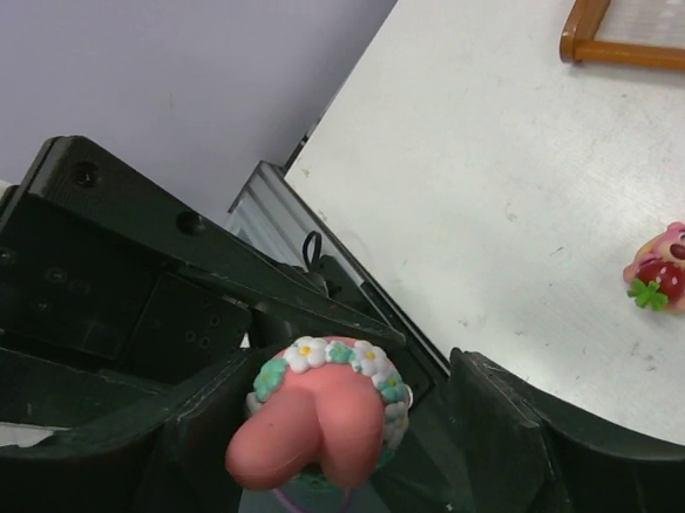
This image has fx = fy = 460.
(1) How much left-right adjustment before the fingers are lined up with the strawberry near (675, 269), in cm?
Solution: 20.7 cm right
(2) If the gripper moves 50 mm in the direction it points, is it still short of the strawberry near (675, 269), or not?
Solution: yes
